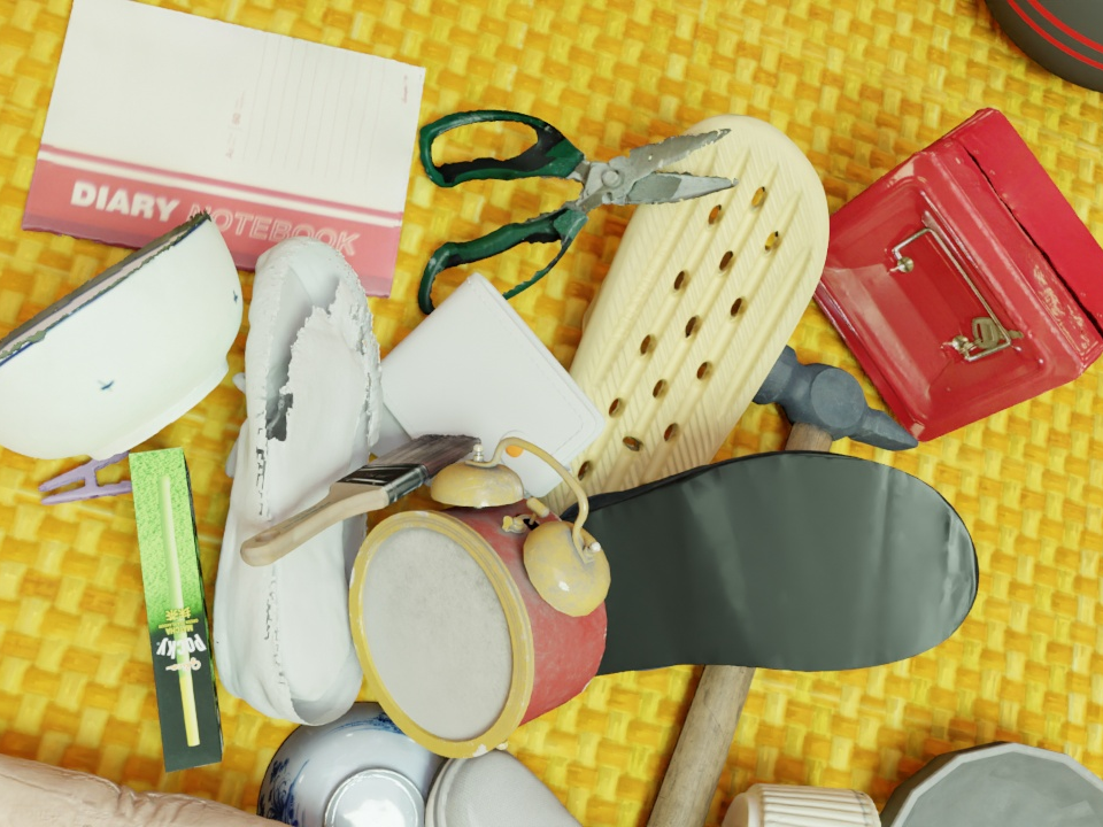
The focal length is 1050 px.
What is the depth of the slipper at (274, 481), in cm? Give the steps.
Edges: (320, 240), (280, 717)
Physical size parallel to the image plane ≈ 24.9 cm
Size in pixels = sqrt((320 - 280)^2 + (717 - 240)^2) = 479 px
Depth = focal length * physical size / size in pixels = 1050 * 24.9 / 479 = 54.6 cm
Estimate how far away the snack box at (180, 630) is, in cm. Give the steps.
Edges: (156, 450), (195, 767)
Physical size parallel to the image plane ≈ 16.0 cm
Size in pixels = sqrt((195 - 156)^2 + (767 - 450)^2) = 319 px
Depth = focal length * physical size / size in pixels = 1050 * 16.0 / 319 = 52.7 cm
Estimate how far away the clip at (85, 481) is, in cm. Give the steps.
Edges: (41, 502), (130, 482)
Physical size parallel to the image plane ≈ 4.9 cm
Size in pixels = sqrt((130 - 41)^2 + (502 - 482)^2) = 91 px
Depth = focal length * physical size / size in pixels = 1050 * 4.9 / 91 = 56.5 cm
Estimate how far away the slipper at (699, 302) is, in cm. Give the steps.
Edges: (775, 127), (592, 493)
Physical size parallel to the image plane ≈ 24.0 cm
Size in pixels = sqrt((775 - 592)^2 + (493 - 127)^2) = 409 px
Depth = focal length * physical size / size in pixels = 1050 * 24.0 / 409 = 61.6 cm
